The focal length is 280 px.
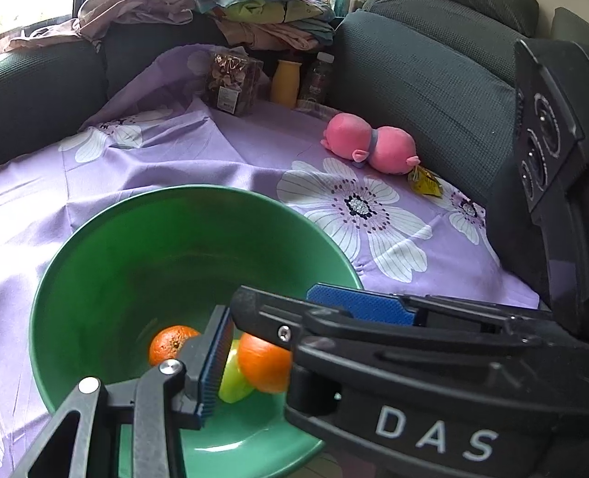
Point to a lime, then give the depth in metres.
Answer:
[234, 380], 0.149 metres

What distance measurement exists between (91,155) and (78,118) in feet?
0.535

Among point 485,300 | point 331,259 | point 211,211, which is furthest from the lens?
point 485,300

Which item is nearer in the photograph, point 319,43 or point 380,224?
point 380,224

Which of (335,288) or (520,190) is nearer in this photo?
(335,288)

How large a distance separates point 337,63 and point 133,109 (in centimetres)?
46.9

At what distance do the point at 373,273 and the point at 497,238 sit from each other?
305mm

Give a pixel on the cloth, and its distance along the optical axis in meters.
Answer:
(144,163), 0.291 meters

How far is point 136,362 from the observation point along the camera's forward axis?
167 mm

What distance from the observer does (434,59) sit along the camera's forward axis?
1.668 ft

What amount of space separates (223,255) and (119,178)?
0.183 meters

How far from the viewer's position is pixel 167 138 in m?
0.370

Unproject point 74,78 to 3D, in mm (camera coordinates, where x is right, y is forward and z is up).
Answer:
(-401, 338, 302)

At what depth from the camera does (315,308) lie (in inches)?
3.39

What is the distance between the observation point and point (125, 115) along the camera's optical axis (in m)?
0.421

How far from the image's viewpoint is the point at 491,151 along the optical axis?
1.478 feet

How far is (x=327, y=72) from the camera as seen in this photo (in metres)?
0.572

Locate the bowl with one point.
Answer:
(108, 265)

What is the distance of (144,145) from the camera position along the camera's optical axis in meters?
0.354

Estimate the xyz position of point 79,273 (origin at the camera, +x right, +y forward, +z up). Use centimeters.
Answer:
(-14.6, 15.0, -2.3)
